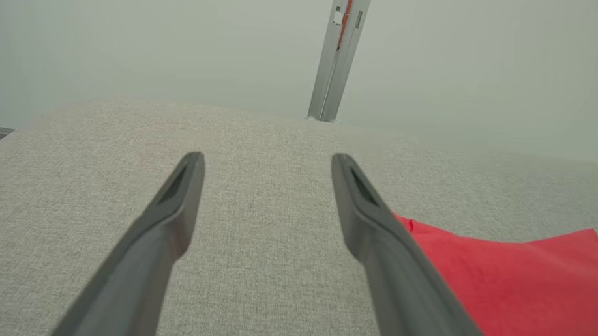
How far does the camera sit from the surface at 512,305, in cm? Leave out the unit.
22.1

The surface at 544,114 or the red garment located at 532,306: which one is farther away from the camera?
surface at 544,114

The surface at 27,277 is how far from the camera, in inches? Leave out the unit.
7.6

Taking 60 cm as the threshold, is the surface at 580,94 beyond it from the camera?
yep

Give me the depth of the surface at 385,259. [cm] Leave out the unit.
7.6

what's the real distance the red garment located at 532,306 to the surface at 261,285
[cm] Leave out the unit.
17.4

